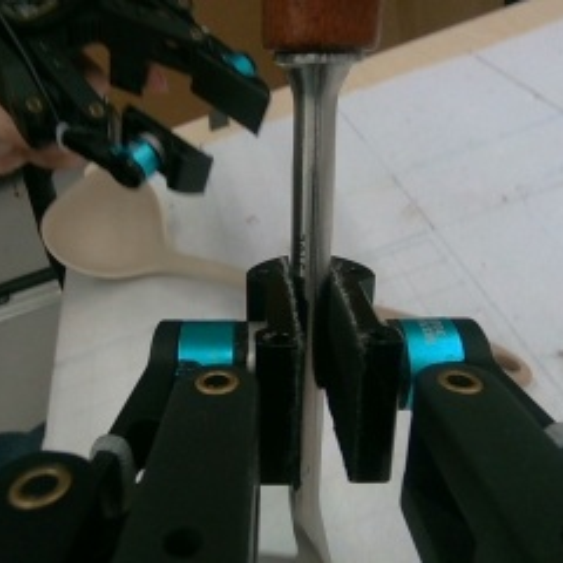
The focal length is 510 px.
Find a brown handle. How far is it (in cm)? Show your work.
Position in the image: (310, 26)
Endpoints: (263, 26), (378, 26)
Size in pixels = 378 - 263 = 115 px
Real size ≈ 1.9 cm
Distance from the camera = focal length * real size / size in pixels = 510 * 1.9 / 115 = 8.4 cm
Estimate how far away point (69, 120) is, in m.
0.20
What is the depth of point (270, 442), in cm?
8.2
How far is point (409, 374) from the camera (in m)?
0.08
